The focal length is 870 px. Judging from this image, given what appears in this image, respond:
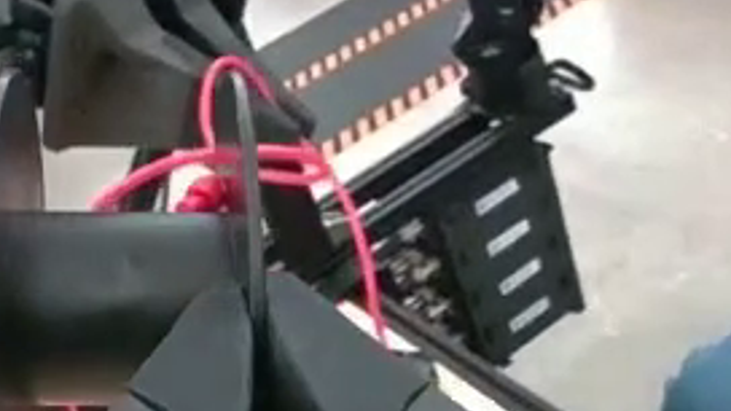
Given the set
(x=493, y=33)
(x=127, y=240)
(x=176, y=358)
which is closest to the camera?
(x=176, y=358)

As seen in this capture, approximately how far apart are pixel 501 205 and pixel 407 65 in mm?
2078

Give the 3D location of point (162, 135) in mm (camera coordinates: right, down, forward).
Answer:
(-63, -22, 266)

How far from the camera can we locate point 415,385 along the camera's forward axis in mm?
76

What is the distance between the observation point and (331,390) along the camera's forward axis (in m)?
0.075

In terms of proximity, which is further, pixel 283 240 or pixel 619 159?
pixel 619 159

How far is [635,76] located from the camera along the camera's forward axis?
2345 millimetres

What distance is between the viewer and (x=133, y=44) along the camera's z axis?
249 mm

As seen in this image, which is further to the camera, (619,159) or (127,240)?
(619,159)

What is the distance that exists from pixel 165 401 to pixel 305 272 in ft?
2.112

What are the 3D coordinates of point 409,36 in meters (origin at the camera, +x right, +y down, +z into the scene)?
(0.137, -0.575, 3.024)

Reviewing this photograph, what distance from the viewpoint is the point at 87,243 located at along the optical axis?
0.111 meters

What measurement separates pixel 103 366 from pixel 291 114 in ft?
0.524

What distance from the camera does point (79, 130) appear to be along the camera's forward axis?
0.262 m

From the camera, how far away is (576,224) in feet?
6.274

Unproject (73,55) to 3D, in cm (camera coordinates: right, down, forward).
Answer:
(-8.5, -4.4, 24.3)

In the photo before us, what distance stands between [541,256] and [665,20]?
1906 millimetres

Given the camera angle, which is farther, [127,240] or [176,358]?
[127,240]

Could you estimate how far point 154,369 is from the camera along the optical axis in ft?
0.244

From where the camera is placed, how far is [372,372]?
7.8 cm

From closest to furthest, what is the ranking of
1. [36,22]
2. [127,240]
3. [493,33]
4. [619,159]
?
[127,240]
[36,22]
[493,33]
[619,159]

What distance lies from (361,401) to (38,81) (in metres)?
0.209
